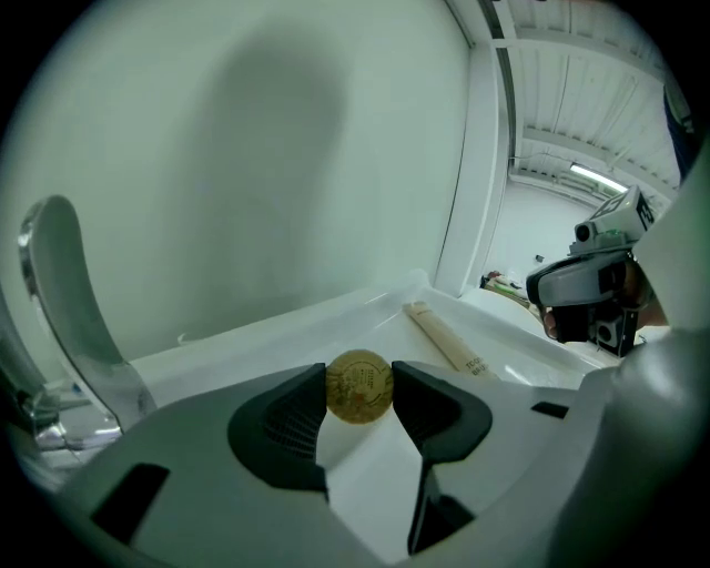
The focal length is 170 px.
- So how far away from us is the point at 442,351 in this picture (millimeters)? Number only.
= 202
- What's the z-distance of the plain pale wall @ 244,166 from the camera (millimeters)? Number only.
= 177
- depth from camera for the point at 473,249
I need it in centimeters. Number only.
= 93.9
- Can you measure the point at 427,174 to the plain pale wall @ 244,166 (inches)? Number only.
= 24.0
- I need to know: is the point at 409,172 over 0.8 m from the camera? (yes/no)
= No.
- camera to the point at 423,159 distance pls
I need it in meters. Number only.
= 0.484
